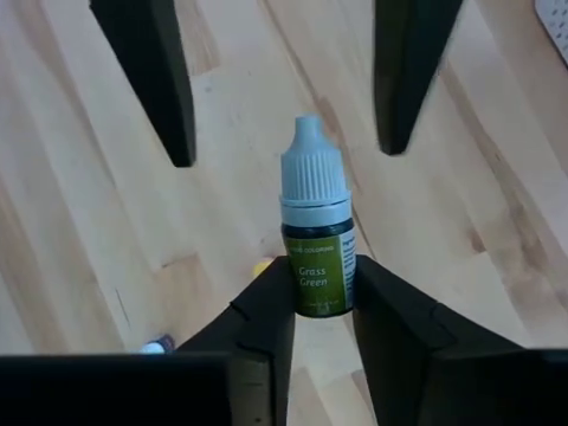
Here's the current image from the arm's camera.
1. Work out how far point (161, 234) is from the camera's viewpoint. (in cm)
33.1 centimetres
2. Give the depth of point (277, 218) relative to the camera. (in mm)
326 millimetres
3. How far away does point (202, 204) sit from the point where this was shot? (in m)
0.331 metres
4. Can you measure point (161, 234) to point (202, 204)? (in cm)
4.4 centimetres
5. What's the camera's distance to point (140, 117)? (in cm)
34.0 centimetres
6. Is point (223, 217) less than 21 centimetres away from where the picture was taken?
no
